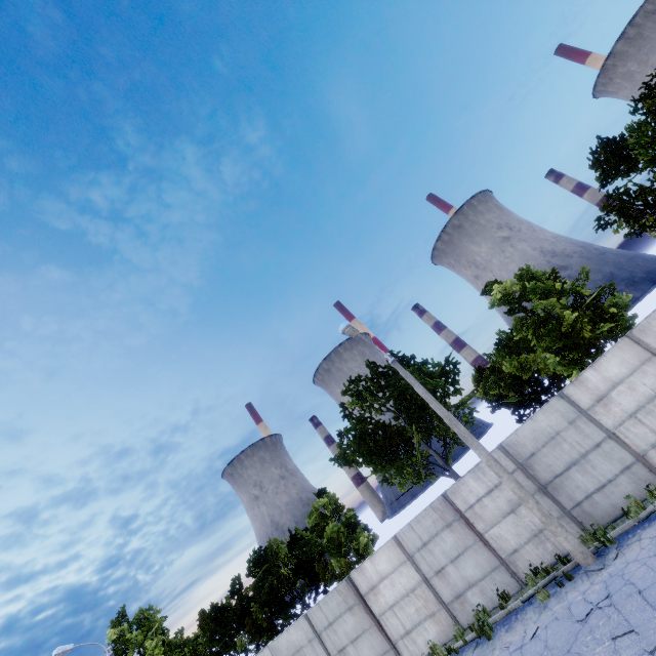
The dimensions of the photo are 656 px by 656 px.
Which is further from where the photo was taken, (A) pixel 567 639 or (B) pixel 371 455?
(B) pixel 371 455

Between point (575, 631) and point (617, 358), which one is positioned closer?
point (575, 631)

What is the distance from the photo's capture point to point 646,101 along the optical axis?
13.4m

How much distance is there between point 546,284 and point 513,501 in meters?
8.49

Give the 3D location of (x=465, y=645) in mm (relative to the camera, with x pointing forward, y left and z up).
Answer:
(11203, -4709, -10836)

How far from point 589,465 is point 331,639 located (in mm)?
12774

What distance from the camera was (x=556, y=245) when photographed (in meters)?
77.4

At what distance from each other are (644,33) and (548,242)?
5266 centimetres

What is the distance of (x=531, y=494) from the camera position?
35.1 feet

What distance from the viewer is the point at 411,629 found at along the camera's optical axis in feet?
42.4

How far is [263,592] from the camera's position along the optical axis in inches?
730

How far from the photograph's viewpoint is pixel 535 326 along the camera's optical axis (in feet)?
45.4

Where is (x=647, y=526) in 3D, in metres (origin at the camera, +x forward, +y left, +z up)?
(9.33, -9.08, -5.64)

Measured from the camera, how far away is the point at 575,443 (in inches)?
448

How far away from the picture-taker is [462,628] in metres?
12.1

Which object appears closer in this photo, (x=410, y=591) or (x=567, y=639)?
(x=567, y=639)

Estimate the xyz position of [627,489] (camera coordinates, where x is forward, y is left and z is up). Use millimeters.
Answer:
(10594, -9683, -5214)

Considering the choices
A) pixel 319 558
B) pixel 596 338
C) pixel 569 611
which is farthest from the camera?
pixel 319 558

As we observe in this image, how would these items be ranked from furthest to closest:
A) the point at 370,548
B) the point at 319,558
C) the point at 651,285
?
the point at 651,285 → the point at 319,558 → the point at 370,548

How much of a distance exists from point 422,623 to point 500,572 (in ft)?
12.5

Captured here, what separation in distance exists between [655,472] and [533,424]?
134 inches

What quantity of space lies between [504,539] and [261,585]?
16002 mm

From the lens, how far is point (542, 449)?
464 inches
